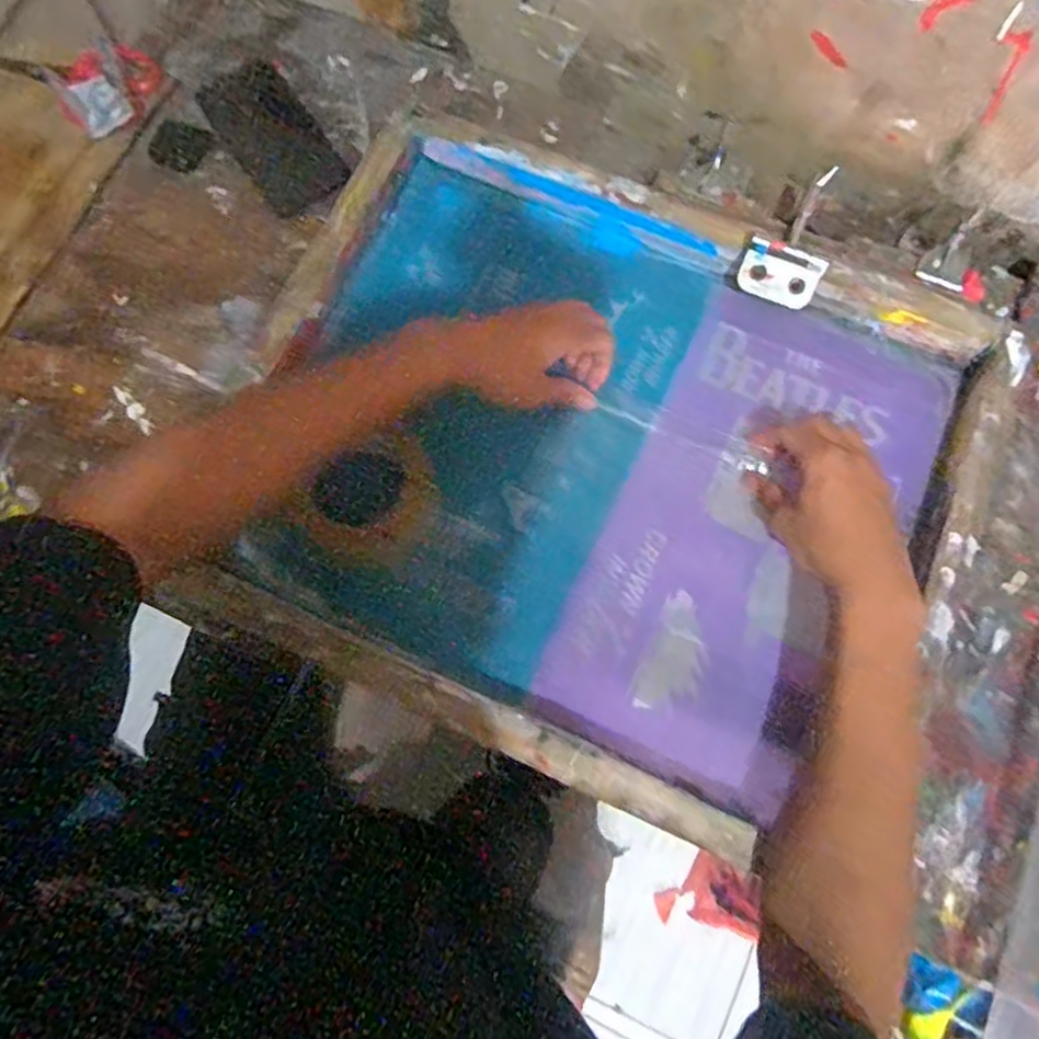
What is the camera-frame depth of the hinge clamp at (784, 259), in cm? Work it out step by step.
Opposite edges: (834, 166), (767, 302)
Physical span across the view ~ 11.9 cm
Span in the image = sqrt((834 - 767)**2 + (302 - 166)**2) = 152 px
Focal length ~ 750 px
Depth = focal length * physical span / span in the image = 750 * 11.9 / 152 = 58.7 cm
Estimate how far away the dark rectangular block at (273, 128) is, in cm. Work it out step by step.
Opposite edges: (225, 72), (324, 203)
Physical span across the view ~ 14.8 cm
Span in the image = sqrt((324 - 225)**2 + (203 - 72)**2) = 164 px
Depth = focal length * physical span / span in the image = 750 * 14.8 / 164 = 67.7 cm
